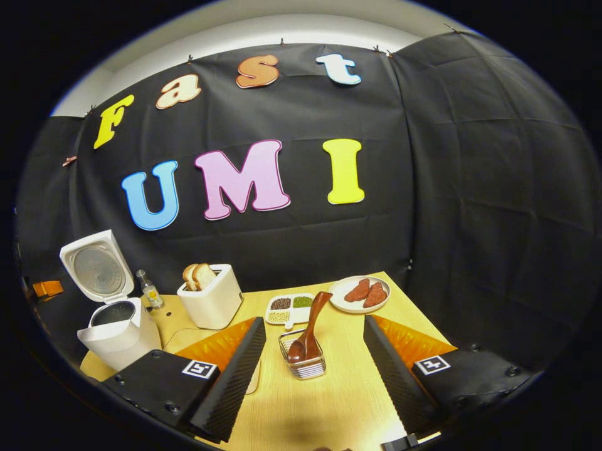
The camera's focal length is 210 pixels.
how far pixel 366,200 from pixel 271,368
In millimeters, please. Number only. 802
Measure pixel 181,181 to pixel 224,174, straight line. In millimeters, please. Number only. 196
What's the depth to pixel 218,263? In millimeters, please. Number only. 805
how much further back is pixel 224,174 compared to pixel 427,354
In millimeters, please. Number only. 668
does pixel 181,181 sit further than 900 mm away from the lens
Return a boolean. false
